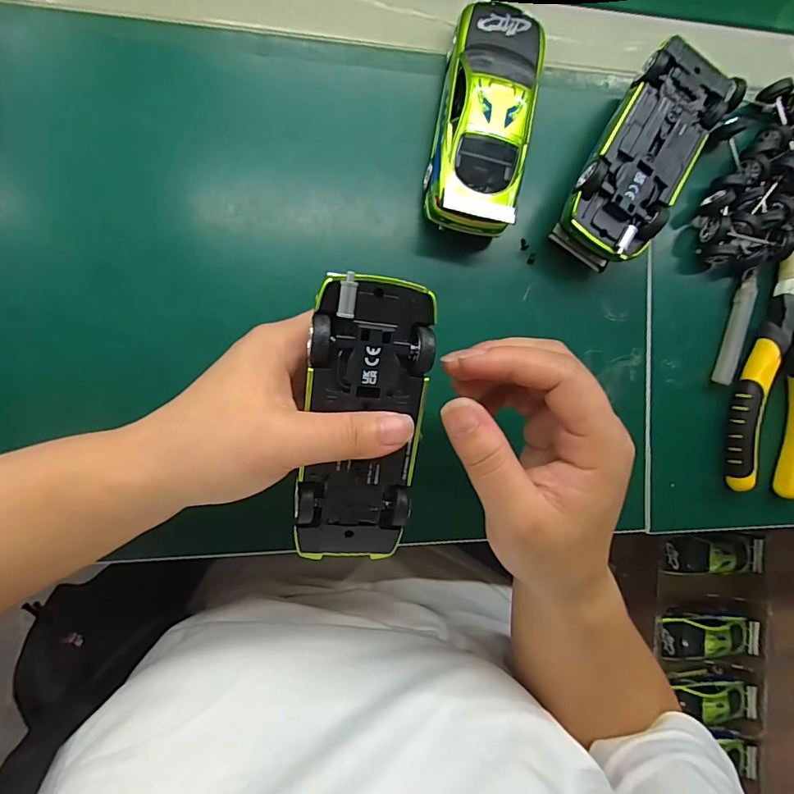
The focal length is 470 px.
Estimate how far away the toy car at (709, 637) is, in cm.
55.6
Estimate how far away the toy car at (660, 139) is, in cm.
28.2
